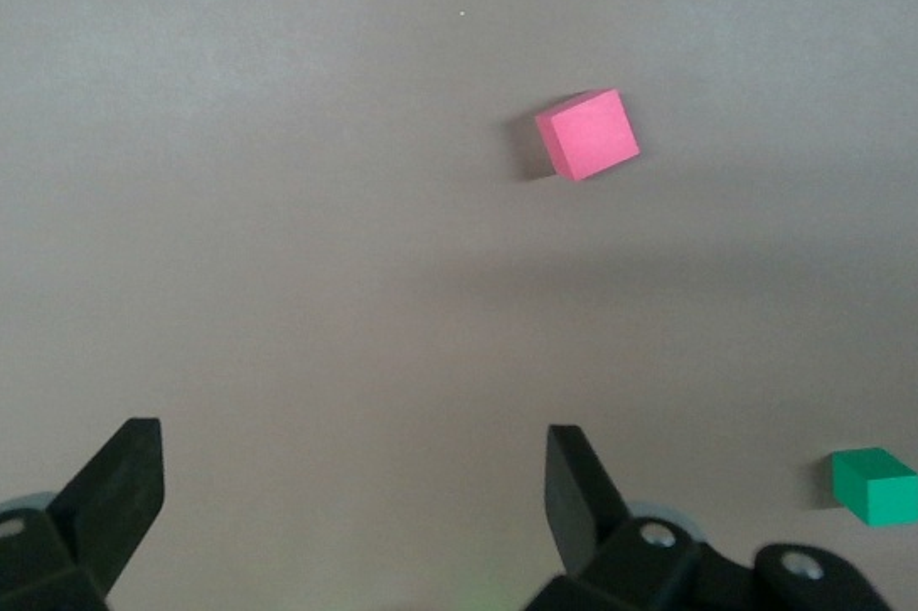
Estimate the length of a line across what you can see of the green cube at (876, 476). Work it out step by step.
Physical size ≈ 7.3 cm
Edges: (876, 448), (876, 525)
Size in the image = 525 - 448 = 77 px
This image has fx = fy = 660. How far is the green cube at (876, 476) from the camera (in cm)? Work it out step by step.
Distance = focal length · physical size / size in the image = 660 · 7.3 / 77 = 62.6 cm
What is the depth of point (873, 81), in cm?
59.3
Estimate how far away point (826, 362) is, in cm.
63.9
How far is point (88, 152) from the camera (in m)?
0.600
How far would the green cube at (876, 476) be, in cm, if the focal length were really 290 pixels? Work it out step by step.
Distance = focal length · physical size / size in the image = 290 · 7.3 / 77 = 27.5 cm
